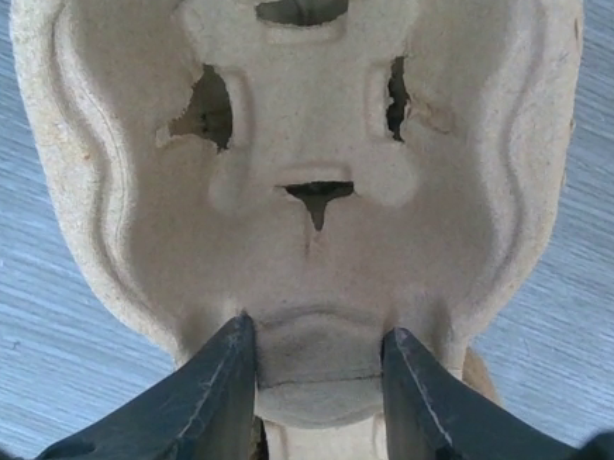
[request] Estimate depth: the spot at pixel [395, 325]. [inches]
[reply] 6 inches.
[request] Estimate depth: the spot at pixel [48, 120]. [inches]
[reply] 5 inches.
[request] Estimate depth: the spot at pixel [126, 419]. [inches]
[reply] 3 inches.
